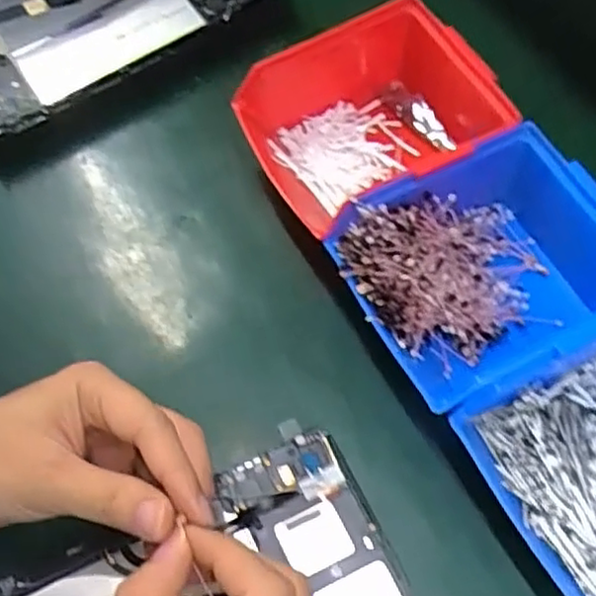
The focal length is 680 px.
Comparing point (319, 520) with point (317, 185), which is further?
point (317, 185)

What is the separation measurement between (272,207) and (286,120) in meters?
0.066

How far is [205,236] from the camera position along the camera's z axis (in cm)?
45.0

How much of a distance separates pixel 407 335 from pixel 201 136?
0.209m

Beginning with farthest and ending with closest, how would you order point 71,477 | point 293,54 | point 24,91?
1. point 24,91
2. point 293,54
3. point 71,477

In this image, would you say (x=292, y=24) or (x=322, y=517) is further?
(x=292, y=24)

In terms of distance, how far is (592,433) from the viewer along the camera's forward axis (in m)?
0.363

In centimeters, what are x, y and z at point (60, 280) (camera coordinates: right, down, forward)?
(-15.5, -1.1, 43.8)

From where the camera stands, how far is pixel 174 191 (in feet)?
1.521

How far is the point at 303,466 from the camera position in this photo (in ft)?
1.159

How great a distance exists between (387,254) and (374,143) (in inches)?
4.68

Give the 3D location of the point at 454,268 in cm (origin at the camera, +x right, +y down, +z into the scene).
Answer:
(9.0, -1.7, 40.0)

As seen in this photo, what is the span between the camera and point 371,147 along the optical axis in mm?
468

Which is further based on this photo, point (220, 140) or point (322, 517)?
point (220, 140)

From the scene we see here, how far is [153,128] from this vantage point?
1.599 ft

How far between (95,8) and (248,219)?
213mm

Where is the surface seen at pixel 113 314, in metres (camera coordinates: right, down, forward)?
(-0.118, 0.011, 0.425)

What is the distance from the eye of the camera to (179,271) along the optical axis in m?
0.439

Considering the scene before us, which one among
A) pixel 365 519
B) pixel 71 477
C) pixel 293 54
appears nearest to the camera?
pixel 71 477

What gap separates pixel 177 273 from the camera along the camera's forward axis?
1.439 feet

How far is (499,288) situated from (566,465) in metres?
0.109

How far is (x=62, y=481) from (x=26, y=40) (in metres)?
0.375

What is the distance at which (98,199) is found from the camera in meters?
0.467
